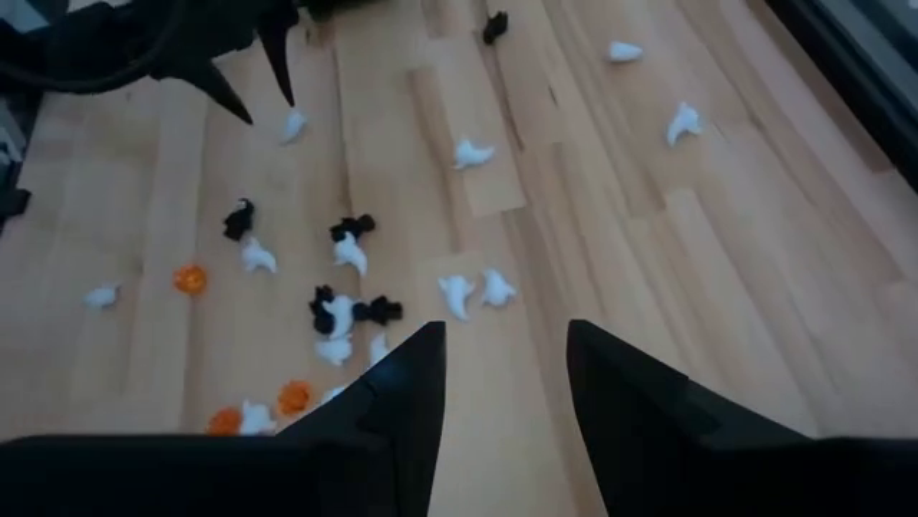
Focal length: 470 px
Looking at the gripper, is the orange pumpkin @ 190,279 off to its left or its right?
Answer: left
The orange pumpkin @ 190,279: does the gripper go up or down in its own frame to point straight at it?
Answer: down
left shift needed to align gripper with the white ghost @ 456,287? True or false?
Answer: True.
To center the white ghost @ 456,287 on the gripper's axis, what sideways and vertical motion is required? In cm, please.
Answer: left 1 and down 8
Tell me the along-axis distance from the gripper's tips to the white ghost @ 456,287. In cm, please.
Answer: 21
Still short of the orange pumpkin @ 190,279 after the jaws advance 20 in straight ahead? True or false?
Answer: False.
